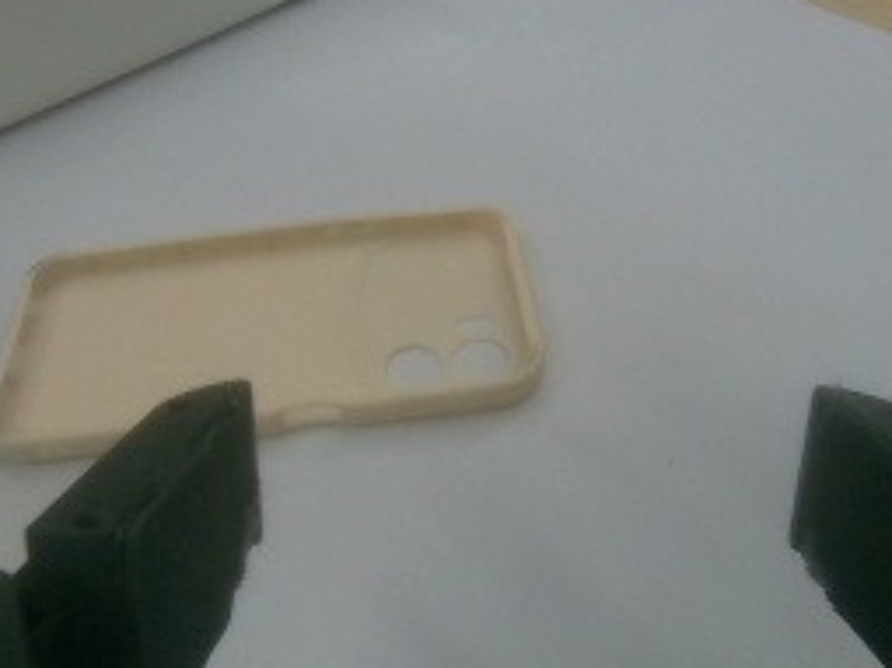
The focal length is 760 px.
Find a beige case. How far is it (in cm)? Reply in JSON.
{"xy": [369, 313], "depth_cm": 25.0}
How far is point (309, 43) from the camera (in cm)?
35.6
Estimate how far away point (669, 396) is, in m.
0.226
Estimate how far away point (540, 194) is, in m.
0.284
